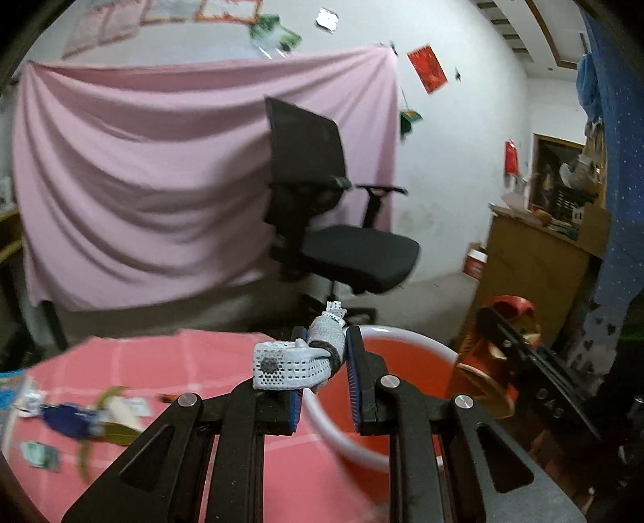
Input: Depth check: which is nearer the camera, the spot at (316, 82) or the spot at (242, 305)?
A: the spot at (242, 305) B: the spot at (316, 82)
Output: B: the spot at (316, 82)
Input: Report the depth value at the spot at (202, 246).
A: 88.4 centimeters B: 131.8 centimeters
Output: A: 88.4 centimeters
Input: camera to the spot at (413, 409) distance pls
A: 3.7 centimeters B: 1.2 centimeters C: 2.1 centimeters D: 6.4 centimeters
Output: D: 6.4 centimeters
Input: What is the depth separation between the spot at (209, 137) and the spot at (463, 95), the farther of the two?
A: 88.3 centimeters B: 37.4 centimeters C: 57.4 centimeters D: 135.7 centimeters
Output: C: 57.4 centimeters
